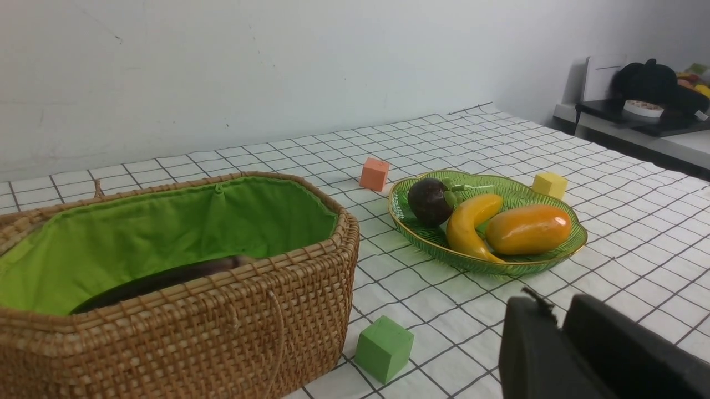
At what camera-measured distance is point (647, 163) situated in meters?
1.031

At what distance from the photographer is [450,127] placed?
45.49 inches

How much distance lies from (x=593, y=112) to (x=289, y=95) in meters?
0.983

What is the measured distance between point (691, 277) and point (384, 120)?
2.240 feet

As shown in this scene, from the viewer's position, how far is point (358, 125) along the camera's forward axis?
1098mm

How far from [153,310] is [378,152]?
0.698 m

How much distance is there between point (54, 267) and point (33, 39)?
0.446 meters

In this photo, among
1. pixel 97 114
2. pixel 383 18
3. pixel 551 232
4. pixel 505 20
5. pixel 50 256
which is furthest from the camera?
pixel 505 20

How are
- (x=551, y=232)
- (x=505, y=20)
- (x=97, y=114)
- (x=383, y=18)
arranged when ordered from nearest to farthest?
(x=551, y=232)
(x=97, y=114)
(x=383, y=18)
(x=505, y=20)

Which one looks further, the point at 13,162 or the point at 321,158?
the point at 321,158

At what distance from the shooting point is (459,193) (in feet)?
2.450

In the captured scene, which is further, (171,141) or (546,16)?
(546,16)

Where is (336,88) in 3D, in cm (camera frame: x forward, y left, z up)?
(102.1, 4.5, 23.9)

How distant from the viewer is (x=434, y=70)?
3.829ft

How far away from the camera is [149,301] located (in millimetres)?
304

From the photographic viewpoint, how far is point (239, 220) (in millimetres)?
490

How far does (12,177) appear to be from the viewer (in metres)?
0.729

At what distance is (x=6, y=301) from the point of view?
0.328 metres

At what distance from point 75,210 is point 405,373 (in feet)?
1.012

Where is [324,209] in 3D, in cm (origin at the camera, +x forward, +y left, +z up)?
(44.2, 3.1, -0.4)

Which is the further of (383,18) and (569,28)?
(569,28)

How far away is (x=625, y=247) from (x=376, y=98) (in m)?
0.596

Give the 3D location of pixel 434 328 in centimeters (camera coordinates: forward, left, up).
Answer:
(50.8, -7.7, -12.5)
